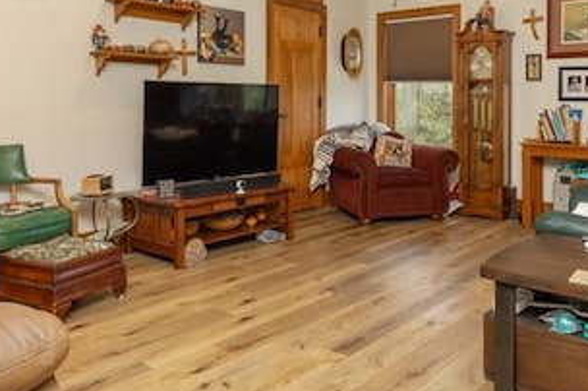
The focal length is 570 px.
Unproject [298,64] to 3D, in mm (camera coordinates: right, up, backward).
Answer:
(54, 1297, -5470)

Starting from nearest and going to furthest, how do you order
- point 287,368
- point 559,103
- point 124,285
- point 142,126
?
point 287,368, point 124,285, point 142,126, point 559,103

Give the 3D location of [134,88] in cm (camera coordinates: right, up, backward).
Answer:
(-118, 82, -423)

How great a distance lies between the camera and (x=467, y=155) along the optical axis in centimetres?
543

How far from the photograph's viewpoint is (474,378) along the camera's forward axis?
2.40 meters

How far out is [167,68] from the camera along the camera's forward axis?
173 inches

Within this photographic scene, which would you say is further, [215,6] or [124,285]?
[215,6]

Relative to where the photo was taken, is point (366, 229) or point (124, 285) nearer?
point (124, 285)

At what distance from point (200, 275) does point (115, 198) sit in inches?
34.0

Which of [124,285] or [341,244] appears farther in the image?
[341,244]

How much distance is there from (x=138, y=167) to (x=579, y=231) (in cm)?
324

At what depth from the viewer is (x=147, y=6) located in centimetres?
408

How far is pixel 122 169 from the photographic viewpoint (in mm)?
4279

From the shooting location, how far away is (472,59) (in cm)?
526

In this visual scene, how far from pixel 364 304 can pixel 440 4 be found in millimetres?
3713

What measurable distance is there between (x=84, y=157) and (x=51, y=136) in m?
0.28

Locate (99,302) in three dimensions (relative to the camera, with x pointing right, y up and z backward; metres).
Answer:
(-1.06, -0.56, -3.30)

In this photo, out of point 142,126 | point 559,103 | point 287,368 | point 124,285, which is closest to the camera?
point 287,368

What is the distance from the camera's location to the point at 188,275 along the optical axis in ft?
12.3

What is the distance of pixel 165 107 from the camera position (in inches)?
157

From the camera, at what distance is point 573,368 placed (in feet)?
5.32

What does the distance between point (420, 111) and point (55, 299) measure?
4.30 metres

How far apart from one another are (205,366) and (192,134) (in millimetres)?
2014
